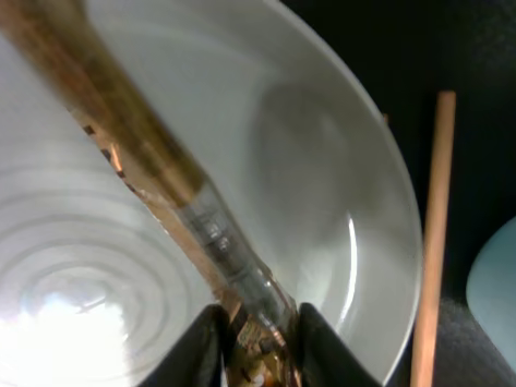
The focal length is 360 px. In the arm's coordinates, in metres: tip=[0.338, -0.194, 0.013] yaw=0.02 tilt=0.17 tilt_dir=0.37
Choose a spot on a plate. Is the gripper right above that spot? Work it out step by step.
Plate: at (61, 294)
Going straight down, the gripper lands at: (259, 322)
Error right in the picture ≈ -0.055 m
Error up in the picture ≈ 0.001 m
Picture right, in the arm's axes = (cos(yaw), sin(yaw)) = (cos(0.02), sin(0.02)) = (1.000, 0.020)
Picture up, in the arm's axes = (-sin(yaw), cos(yaw)) = (-0.020, 1.000)
Move = error right · picture right + error up · picture up = -0.055 · (1.000, 0.020) + 0.001 · (-0.020, 1.000) = (-0.055, 0.000) m
Goal = tip + move = (0.338, -0.194) + (-0.055, 0.000) = (0.283, -0.194) m
Length of the move = √((-0.055)² + 0.000²) = 0.055 m
Lined up (within 0.02 m)? 0.055 ≥ 0.02, so no
